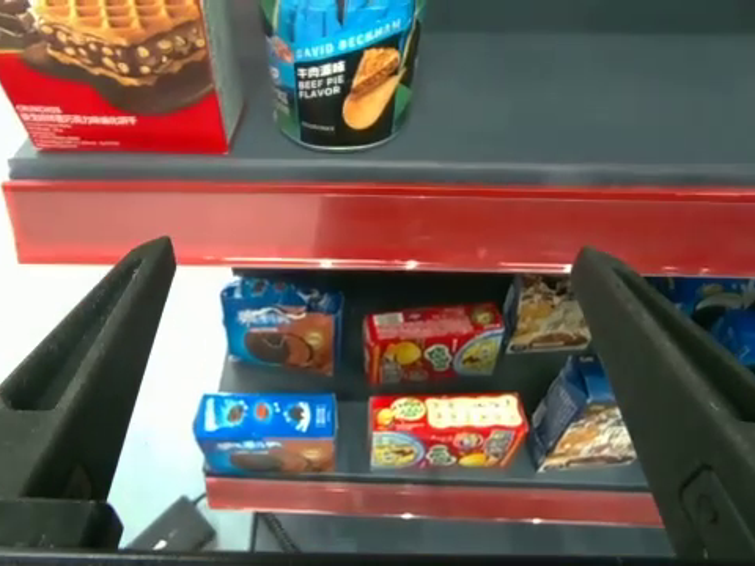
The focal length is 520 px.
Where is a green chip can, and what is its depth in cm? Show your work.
Pixel: (338, 71)
Edge pixels: (272, 75), (409, 75)
Size in pixels = 409 − 272 = 137 px
Real size ≈ 5.8 cm
Distance = focal length × real size ÷ size in pixels = 520 × 5.8 ÷ 137 = 22.0 cm
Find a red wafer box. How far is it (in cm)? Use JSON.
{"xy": [104, 71], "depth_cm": 20.5}
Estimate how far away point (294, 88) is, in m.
0.215
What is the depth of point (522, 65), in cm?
28.1
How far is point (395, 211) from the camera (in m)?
0.226
